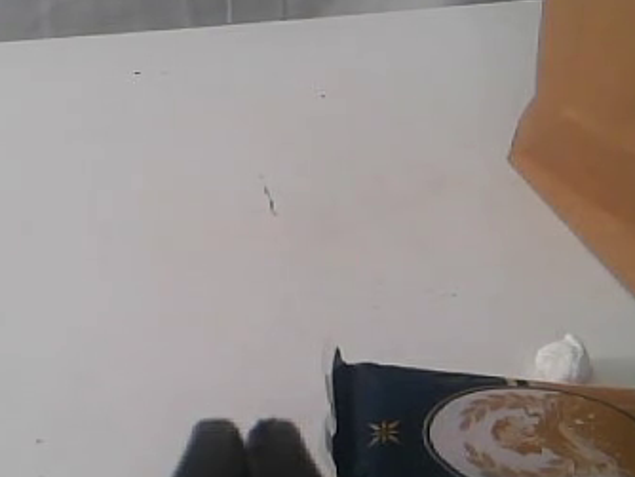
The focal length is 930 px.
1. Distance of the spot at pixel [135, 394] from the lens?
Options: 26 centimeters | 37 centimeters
37 centimeters
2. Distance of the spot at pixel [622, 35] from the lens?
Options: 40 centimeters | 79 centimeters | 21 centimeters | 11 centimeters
40 centimeters
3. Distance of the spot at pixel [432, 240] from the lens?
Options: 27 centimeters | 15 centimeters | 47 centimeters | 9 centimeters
47 centimeters
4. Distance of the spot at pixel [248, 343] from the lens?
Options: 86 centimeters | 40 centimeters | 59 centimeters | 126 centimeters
40 centimeters
